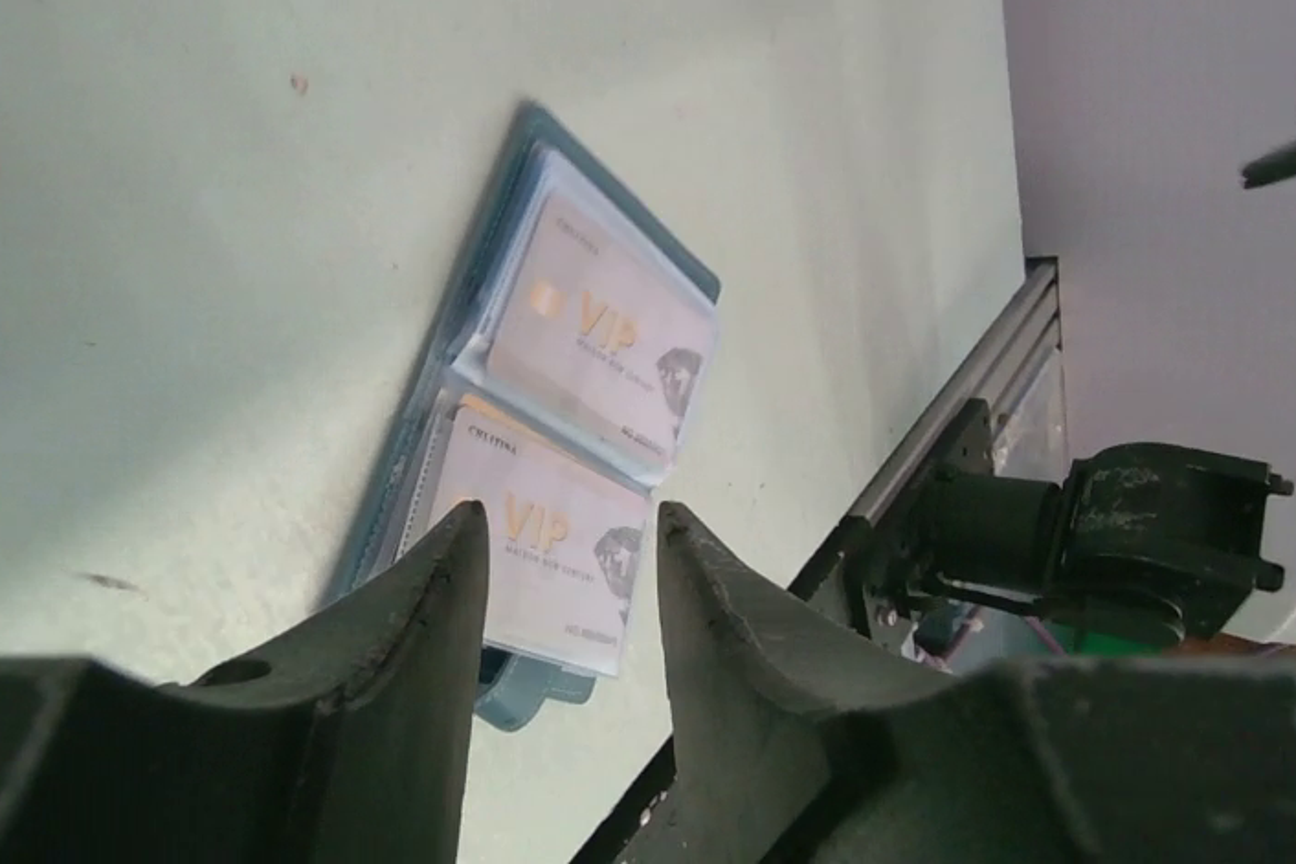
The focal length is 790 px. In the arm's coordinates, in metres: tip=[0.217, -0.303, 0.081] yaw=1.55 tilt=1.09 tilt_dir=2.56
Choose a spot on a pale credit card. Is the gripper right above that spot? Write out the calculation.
Pale credit card: pixel (566, 516)
Where the gripper would land: (379, 491)
Offset right in the picture ≈ 0.058 m
Offset up in the picture ≈ -0.012 m
Picture right, in the arm's axes = (cos(yaw), sin(yaw)) = (cos(1.55), sin(1.55)) = (0.021, 1.000)
Picture up, in the arm's axes = (-sin(yaw), cos(yaw)) = (-1.000, 0.021)
Move = offset right × picture right + offset up × picture up = 0.058 × (0.021, 1.000) + (-0.012) × (-1.000, 0.021) = (0.013, 0.058) m
Goal = tip + move = (0.217, -0.303) + (0.013, 0.058) = (0.230, -0.245) m
Length of the move = √(0.013² + 0.058²) = 0.059 m
Lined up (within 0.02 m)? 0.059 ≥ 0.02, so no
